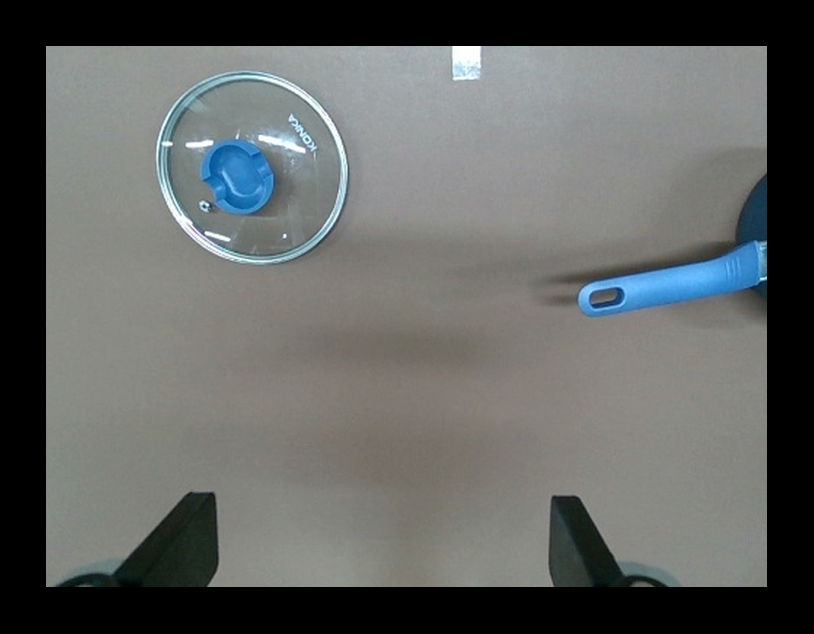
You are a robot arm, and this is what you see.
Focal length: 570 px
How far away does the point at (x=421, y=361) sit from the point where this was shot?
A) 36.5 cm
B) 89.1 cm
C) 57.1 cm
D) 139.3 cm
C)
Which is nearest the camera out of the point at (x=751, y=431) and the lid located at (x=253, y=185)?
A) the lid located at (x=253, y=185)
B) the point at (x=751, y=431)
A)
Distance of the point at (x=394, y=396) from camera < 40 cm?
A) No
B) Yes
A)
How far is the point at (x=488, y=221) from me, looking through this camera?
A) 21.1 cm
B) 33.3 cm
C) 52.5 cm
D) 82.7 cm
C)
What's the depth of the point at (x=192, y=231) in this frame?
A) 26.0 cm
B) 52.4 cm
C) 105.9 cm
B)
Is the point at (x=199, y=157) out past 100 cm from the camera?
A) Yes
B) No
B)
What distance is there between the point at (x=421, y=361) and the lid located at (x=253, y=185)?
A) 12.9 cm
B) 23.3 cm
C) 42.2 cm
B)
